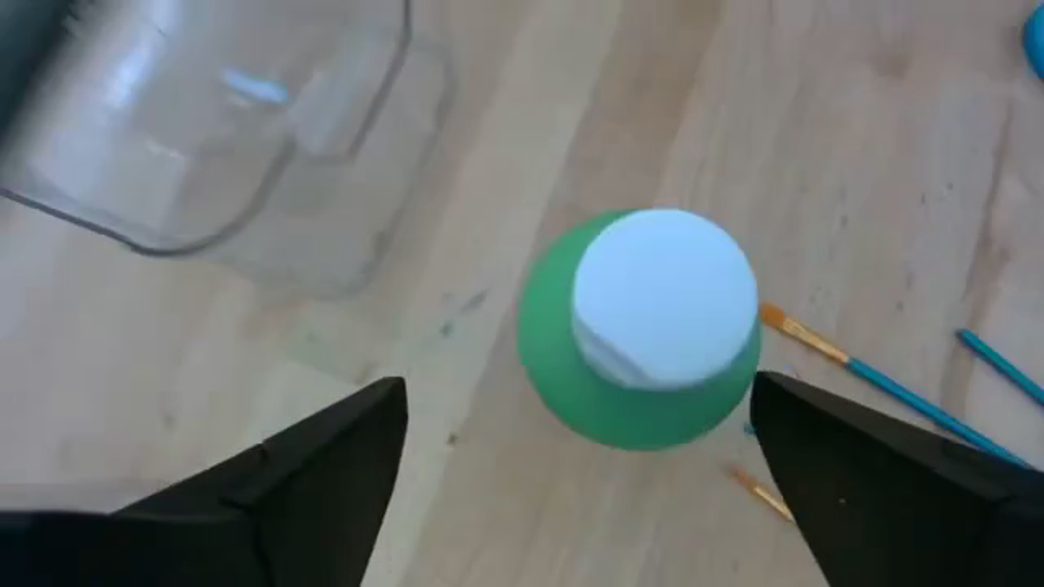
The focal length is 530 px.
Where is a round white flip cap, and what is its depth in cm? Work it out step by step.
Location: (664, 286)
Edges: (573, 300), (756, 300)
Size in the image = 756 - 573 = 183 px
Real size ≈ 3.0 cm
Distance from the camera = focal length × real size / size in the image = 530 × 3.0 / 183 = 8.7 cm
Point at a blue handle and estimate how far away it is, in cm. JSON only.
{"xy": [930, 410], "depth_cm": 21.7}
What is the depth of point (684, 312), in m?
0.087
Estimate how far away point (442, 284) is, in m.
0.251
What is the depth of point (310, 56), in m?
0.285
